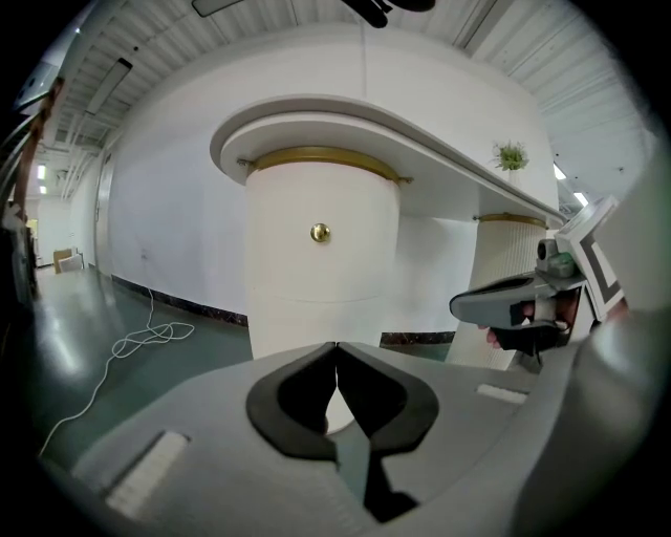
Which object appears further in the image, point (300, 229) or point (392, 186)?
point (392, 186)

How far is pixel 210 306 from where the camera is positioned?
0.885 meters

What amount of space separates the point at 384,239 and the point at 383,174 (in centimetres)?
12.2

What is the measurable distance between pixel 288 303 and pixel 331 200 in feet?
0.597

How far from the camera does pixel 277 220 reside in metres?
0.238

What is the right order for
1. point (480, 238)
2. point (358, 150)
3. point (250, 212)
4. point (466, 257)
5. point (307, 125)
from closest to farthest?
point (307, 125) < point (358, 150) < point (250, 212) < point (480, 238) < point (466, 257)

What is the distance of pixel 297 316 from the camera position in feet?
0.866

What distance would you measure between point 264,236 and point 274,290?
0.305ft

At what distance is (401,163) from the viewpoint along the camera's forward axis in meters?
0.241

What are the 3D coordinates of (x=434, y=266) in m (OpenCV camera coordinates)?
(0.532, -0.008, 0.771)

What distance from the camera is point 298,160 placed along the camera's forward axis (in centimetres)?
21.8

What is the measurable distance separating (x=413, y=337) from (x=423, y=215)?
27.23 inches

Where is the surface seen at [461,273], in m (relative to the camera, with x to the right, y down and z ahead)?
(0.721, 0.027, 0.766)

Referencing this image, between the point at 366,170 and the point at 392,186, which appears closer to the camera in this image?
the point at 366,170

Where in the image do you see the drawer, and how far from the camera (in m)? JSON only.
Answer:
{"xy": [322, 267], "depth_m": 0.248}

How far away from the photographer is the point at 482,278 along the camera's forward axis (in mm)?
463

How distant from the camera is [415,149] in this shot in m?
0.191

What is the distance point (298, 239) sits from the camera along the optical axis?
236 mm
